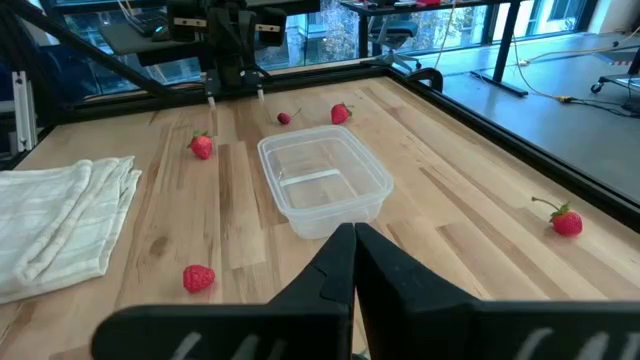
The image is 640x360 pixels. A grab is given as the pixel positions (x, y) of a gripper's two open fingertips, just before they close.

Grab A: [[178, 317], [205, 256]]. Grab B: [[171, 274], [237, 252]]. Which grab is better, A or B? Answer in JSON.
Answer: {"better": "A", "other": "misses"}

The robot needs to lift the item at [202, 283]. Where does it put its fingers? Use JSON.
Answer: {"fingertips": [[174, 296], [226, 271]]}

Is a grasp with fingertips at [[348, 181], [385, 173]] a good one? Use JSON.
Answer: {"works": true}

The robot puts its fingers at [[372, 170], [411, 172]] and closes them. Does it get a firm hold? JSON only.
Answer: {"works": false, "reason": "finger_hits_object"}

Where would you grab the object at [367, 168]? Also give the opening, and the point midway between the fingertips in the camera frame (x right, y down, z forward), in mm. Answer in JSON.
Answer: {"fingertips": [[261, 195], [284, 191]], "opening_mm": 28, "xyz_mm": [-62, 14, 380]}

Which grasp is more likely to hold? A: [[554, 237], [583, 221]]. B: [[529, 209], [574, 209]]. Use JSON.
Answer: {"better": "A", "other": "slips"}

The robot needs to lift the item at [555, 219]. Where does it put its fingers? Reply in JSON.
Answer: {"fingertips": [[543, 229], [584, 222]]}

